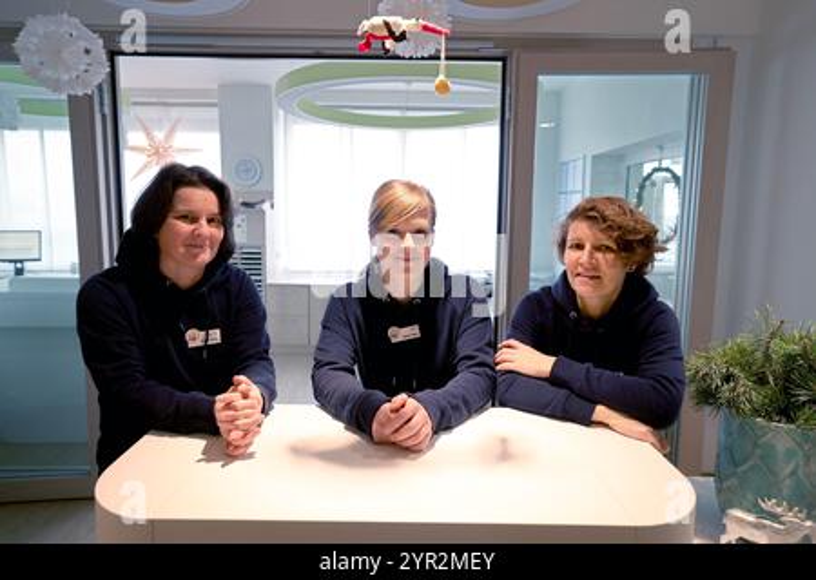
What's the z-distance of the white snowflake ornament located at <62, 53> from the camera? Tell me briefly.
About 5.2 ft from the camera.
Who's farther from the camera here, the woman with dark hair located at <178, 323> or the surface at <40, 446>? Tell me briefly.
The surface at <40, 446>.
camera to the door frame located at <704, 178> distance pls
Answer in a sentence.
The door frame located at <704, 178> sits about 8.2 ft away.
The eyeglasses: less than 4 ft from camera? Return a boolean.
false
